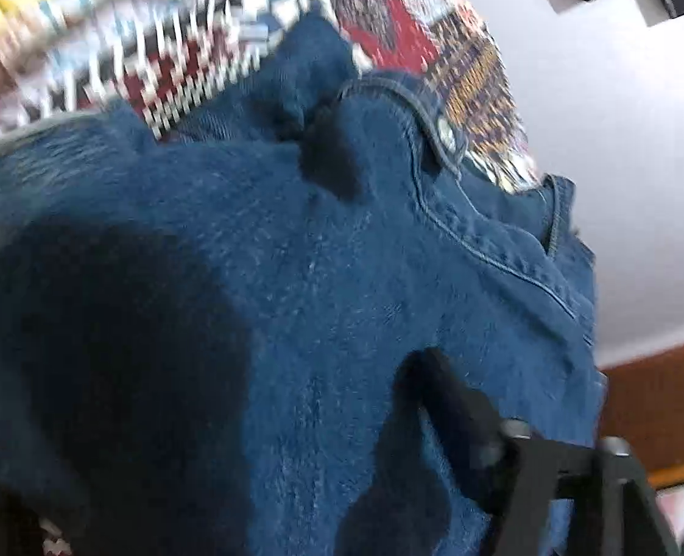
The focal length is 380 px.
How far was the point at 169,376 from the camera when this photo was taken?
6.7cm

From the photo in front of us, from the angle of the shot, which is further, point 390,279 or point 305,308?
point 390,279

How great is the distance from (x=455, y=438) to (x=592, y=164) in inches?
60.75

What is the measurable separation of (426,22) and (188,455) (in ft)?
1.381

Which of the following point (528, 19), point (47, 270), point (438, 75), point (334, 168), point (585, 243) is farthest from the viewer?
point (585, 243)

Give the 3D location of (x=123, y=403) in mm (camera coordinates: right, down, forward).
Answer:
(-42, 25, 61)

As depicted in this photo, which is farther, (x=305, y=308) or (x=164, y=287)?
(x=305, y=308)

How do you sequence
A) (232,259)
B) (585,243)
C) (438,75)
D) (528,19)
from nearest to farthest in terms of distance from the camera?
(232,259) → (438,75) → (528,19) → (585,243)

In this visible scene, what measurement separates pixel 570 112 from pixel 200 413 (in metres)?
1.469

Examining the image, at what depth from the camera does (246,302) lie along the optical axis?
8.1cm

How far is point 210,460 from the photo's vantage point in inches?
2.65

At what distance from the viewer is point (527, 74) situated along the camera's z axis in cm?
104.8

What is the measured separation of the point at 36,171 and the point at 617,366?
2391mm

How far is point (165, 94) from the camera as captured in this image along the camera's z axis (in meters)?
0.108

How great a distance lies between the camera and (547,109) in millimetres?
1112

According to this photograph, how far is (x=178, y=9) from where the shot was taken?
10.3 centimetres

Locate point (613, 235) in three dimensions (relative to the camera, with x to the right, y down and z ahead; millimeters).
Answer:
(1238, -167, 1359)

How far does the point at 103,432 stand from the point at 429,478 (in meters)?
0.090

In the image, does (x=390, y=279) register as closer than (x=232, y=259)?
No

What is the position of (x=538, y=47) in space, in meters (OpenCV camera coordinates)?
(0.691, -0.755, 0.960)

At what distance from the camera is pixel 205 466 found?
0.218 feet

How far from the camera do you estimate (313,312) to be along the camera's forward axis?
93 mm

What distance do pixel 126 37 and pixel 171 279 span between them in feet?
0.303
